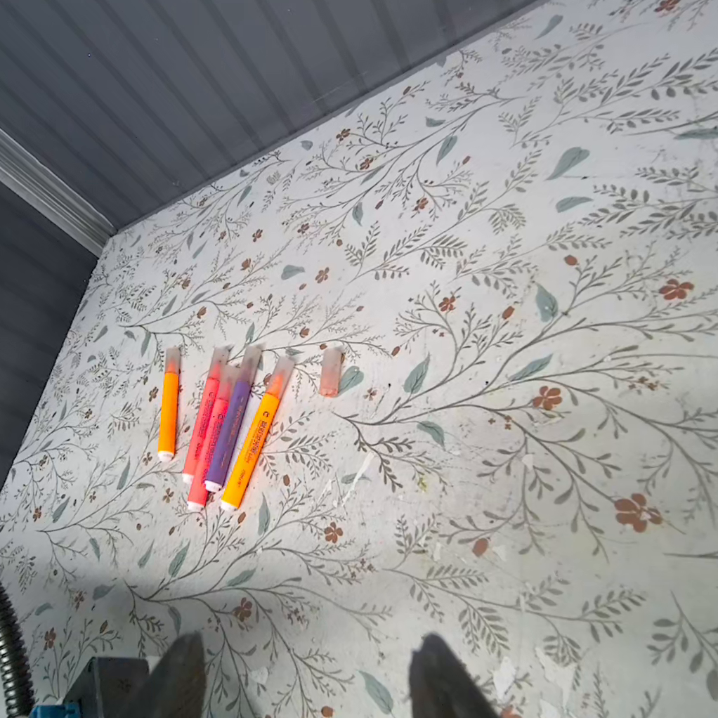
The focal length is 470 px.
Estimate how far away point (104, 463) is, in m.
0.538
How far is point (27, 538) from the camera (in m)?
0.563
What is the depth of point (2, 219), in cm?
75.7
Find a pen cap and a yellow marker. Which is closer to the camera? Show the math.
Pen cap: pixel (251, 353), depth ≈ 45.6 cm
Yellow marker: pixel (246, 461), depth ≈ 39.8 cm
Depths: 39.8 < 45.6
Answer: yellow marker
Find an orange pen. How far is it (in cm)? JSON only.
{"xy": [172, 353], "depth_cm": 53.9}
